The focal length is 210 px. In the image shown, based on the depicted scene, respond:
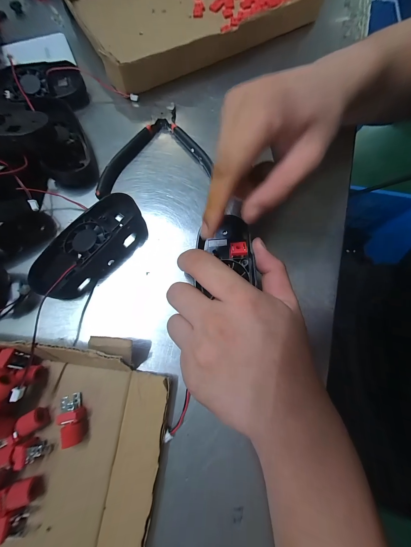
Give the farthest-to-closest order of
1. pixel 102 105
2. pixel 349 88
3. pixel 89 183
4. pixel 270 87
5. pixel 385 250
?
pixel 385 250
pixel 102 105
pixel 89 183
pixel 349 88
pixel 270 87

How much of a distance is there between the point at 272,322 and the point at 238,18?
17.04 inches

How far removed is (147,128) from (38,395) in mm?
281

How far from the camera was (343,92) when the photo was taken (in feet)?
0.493

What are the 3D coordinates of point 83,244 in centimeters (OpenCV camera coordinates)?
(-11.1, -2.6, 19.4)

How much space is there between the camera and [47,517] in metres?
0.153

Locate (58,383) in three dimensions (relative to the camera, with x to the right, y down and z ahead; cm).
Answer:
(-12.1, 9.0, 17.6)

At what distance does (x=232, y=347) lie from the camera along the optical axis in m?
0.128

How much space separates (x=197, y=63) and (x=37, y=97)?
0.646 feet

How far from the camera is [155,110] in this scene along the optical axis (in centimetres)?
26.1

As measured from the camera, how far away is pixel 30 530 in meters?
0.147

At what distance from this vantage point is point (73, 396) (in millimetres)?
170

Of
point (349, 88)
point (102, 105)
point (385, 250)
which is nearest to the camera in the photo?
point (349, 88)

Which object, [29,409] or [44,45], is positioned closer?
[29,409]

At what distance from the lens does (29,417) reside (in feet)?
0.525

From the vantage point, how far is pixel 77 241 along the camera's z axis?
197 mm

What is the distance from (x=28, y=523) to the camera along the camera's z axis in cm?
14.8

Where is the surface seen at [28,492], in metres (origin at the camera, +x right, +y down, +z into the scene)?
(-0.122, 0.151, 0.147)

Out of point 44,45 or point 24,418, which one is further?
point 44,45

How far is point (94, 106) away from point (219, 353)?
0.324 metres

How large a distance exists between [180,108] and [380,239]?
1101 millimetres

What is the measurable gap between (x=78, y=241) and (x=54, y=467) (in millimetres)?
179

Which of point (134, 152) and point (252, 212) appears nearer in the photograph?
point (252, 212)
